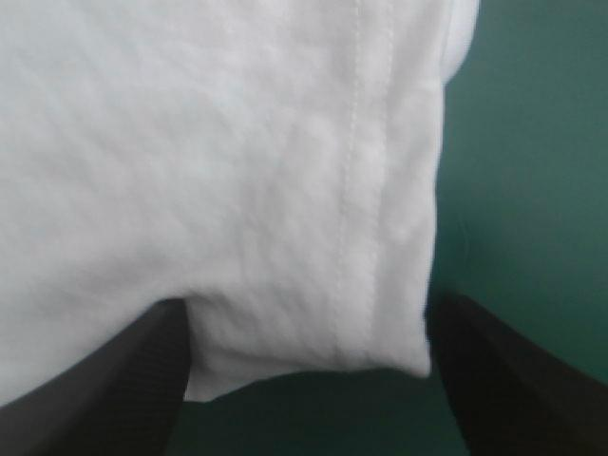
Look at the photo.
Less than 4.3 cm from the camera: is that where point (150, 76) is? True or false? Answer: False
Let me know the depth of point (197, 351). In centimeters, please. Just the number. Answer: 12.3
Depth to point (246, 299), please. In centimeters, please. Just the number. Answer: 11.6
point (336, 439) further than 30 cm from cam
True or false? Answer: False
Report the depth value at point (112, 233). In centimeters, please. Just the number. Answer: 11.4
